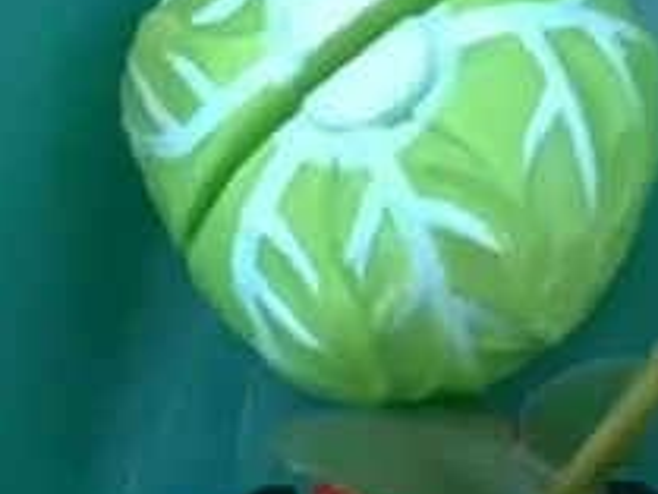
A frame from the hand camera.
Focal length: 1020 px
Comparing the spot at column 332, row 253 with the spot at column 14, row 136, the object at greater depth is the spot at column 14, row 136.
The spot at column 325, row 442 lies at roughly 85 mm from the camera.
Seen from the camera, the light-green ball at column 391, row 121 lies at a depth of 83 mm.
The z-distance from the camera to the spot at column 369, row 143 is 83 mm.
